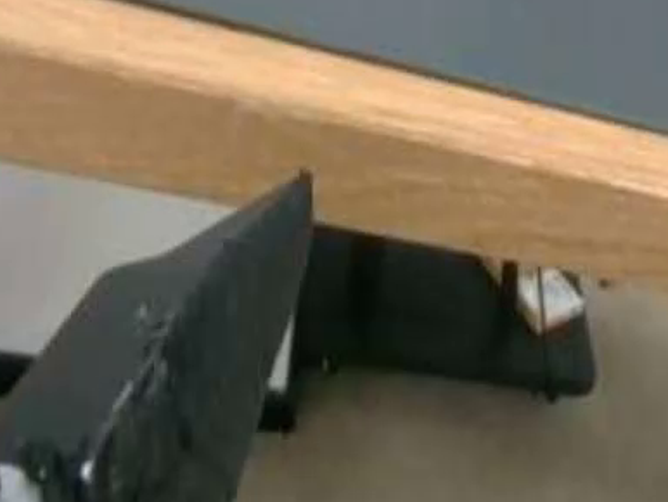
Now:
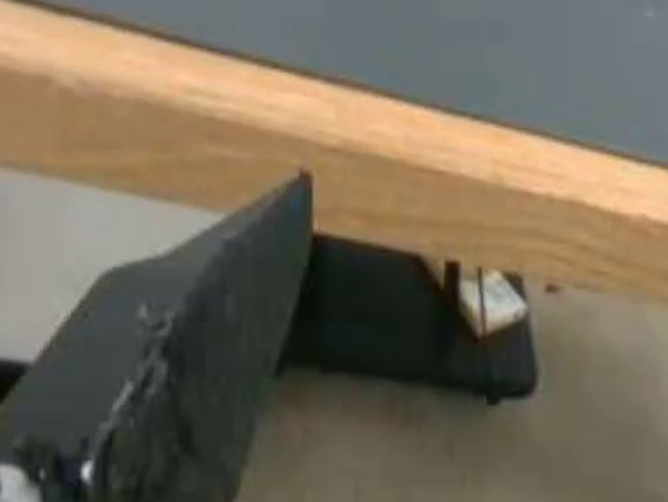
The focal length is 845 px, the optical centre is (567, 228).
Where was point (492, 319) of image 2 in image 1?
[550, 316]
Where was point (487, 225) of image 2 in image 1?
[654, 243]
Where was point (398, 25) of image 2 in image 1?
[547, 29]
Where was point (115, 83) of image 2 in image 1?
[278, 100]
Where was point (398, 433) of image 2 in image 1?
[458, 432]
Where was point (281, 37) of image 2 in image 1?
[436, 46]
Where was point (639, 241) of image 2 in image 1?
out of view
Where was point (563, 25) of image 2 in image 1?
out of view
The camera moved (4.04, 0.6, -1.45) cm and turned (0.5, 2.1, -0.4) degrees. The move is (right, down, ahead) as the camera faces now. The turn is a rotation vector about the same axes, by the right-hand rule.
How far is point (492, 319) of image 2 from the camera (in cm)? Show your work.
Same point in image 1: (550, 316)
Lens distortion: small, but non-square pixels can throw off triangulation
Depth by eye: about 130.3 cm
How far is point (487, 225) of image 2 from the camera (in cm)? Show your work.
Same point in image 1: (654, 243)
Lens distortion: small
With the camera's turn undone = (654, 243) rotated by (-0.5, -2.1, 0.4) degrees = (623, 251)
Parallax in x = 623 - 487 = 136 px
Pixels from centre = 623 - 567 = 56 px
Depth = (focal length * move right - pixels from centre * move ahead) / parallax = (845 * 4.04 - 56 * (-1.45)) / 136 = (3413.8 - (-81.2)) / 136 = 3495 / 136 = 25.7 cm
